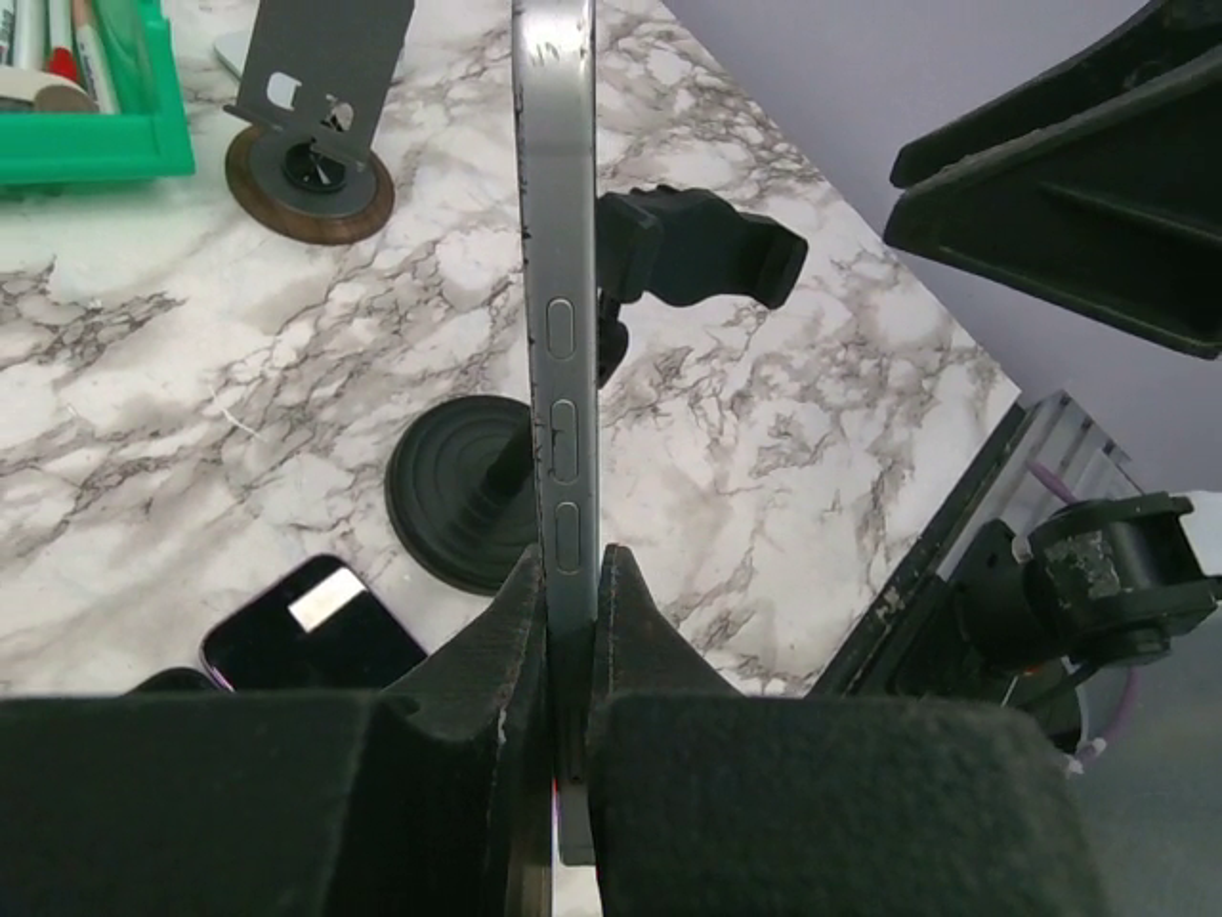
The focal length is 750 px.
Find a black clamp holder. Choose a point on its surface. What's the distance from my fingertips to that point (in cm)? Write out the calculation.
Where the fingertips would meet: pixel (583, 562), depth: about 14.9 cm
Black clamp holder: pixel (302, 170), depth: about 42.9 cm
Ahead = object depth - fingertip depth = 42.9 - 14.9 = 28.0 cm
Right of the fingertips: about -17.5 cm
Down from the fingertips: about -19.0 cm
Total distance = sqrt(ahead^2 + right^2 + down^2) = sqrt(28.0^2 + (-17.5)^2 + (-19.0)^2) = 38.1 cm
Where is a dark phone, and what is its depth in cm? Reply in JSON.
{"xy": [176, 679], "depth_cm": 29.4}
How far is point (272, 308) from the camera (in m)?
0.40
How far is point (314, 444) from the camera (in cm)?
37.4
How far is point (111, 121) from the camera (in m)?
0.35
